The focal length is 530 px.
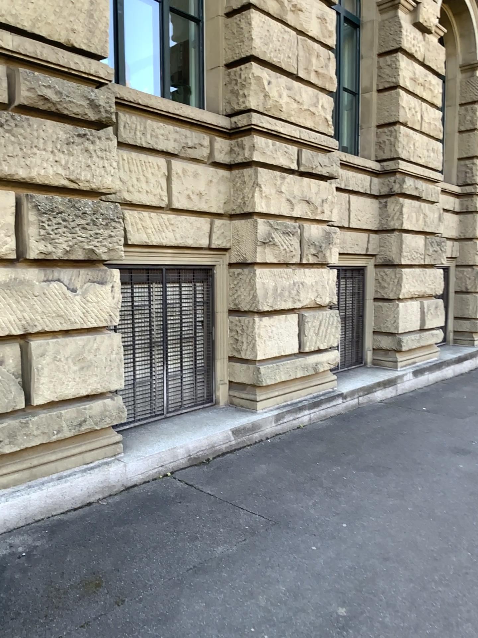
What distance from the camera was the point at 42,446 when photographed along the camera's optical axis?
371 centimetres

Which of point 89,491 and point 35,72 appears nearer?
point 35,72

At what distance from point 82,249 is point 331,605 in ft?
9.06

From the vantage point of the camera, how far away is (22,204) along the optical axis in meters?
3.58

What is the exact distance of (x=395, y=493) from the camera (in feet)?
13.4

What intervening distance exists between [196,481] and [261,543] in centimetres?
105

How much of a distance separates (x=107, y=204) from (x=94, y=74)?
0.93 meters

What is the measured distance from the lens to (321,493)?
4094 mm

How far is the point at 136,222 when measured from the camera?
462 centimetres

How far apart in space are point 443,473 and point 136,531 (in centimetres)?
262

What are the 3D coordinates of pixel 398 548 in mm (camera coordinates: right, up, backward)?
(999, -1470, -3285)

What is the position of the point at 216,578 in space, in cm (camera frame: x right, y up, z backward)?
(-12, -149, -295)

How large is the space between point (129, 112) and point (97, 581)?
142 inches

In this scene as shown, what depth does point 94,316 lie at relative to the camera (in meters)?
3.97

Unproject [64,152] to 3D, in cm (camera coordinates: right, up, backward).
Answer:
(-122, 112, -370)

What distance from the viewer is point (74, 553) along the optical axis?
3.17 metres

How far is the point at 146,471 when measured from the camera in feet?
13.7

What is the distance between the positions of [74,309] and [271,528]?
6.76ft

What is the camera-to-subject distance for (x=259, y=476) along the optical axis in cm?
441
